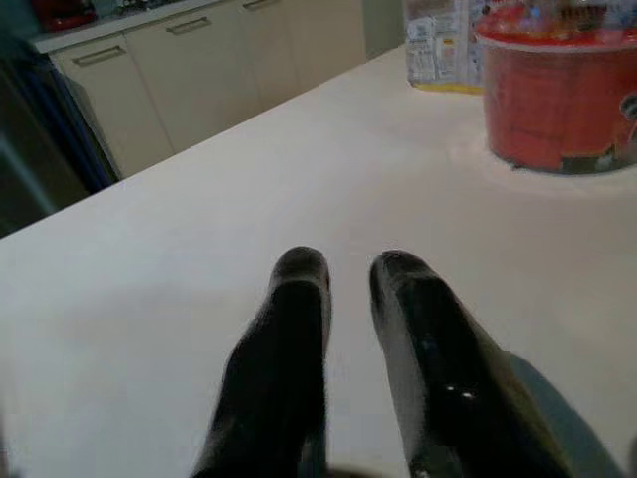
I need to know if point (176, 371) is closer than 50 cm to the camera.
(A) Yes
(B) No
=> A
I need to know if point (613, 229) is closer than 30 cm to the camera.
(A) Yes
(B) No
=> A
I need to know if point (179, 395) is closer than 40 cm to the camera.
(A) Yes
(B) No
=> A
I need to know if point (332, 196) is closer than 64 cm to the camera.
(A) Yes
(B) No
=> A
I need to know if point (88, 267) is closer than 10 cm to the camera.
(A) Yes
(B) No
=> B
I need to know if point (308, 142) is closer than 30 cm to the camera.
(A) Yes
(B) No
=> B
